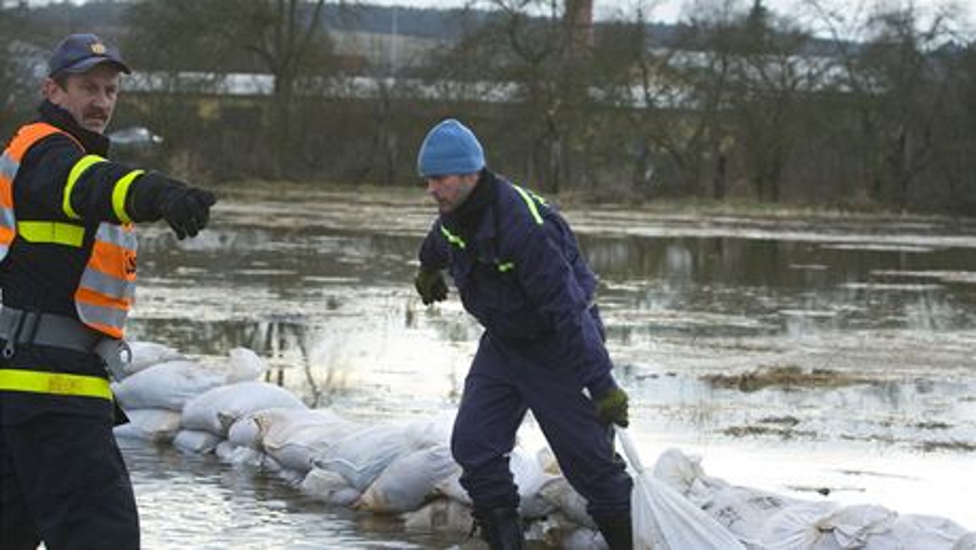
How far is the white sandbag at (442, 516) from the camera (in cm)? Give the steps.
Opposite edges: (402, 516), (473, 520)
Physical size ≈ 25.6 cm
Apparent size = √((473 - 402)² + (520 - 516)²) = 71 px
Focal length ≈ 3270 px
Distance = focal length · physical size / apparent size = 3270 · 25.6 / 71 = 1179.0 cm
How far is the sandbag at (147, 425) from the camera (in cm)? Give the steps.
Opposite edges: (115, 427), (176, 432)
Physical size ≈ 28.1 cm
Apparent size = √((176 - 115)² + (432 - 427)²) = 61 px
Distance = focal length · physical size / apparent size = 3270 · 28.1 / 61 = 1506.3 cm
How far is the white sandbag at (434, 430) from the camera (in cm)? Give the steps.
Opposite edges: (407, 430), (452, 430)
Physical size ≈ 17.4 cm
Apparent size = 452 - 407 = 45 px
Distance = focal length · physical size / apparent size = 3270 · 17.4 / 45 = 1264.4 cm
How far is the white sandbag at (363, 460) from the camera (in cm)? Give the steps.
Opposite edges: (343, 478), (406, 424)
Physical size ≈ 32.0 cm
Apparent size = √((406 - 343)² + (478 - 424)²) = 83 px
Distance = focal length · physical size / apparent size = 3270 · 32.0 / 83 = 1260.7 cm
